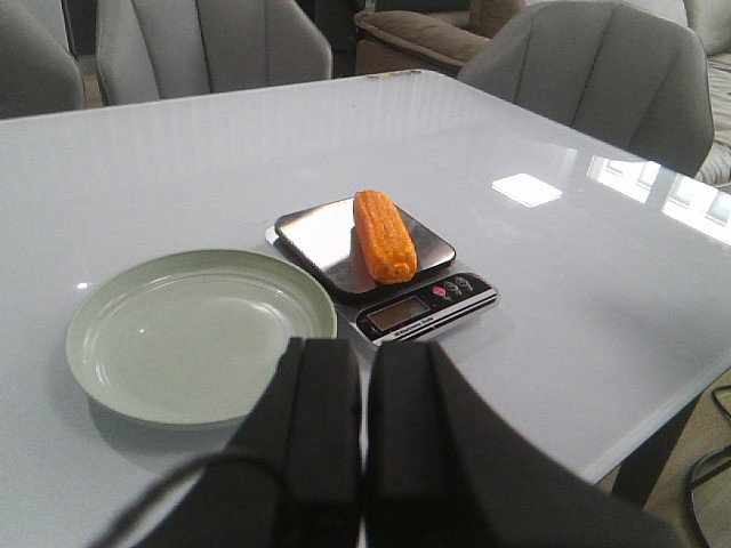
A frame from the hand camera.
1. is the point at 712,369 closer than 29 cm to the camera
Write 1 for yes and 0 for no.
0
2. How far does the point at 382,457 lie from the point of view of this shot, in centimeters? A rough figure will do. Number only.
8
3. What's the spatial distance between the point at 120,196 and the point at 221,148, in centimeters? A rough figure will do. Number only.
17
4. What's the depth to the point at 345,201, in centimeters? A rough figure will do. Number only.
60
